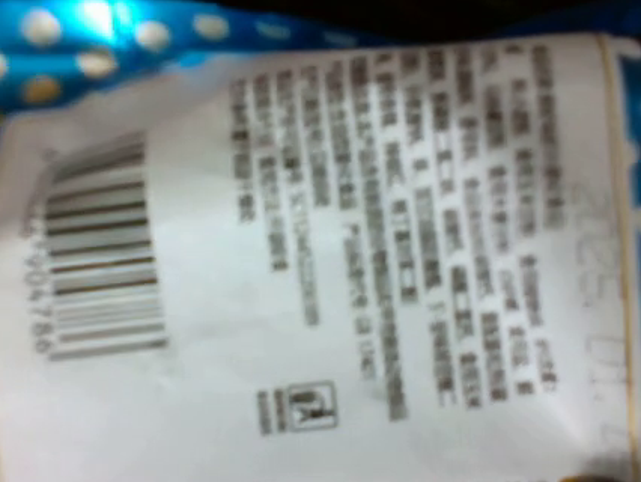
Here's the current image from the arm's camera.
the bag at (249, 329) distance from lens = 0.112 metres
est. distance pixel (491, 318) to pixel (599, 416) = 0.018 metres
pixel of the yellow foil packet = no yellow foil packet visible
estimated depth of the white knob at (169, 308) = no white knob in view
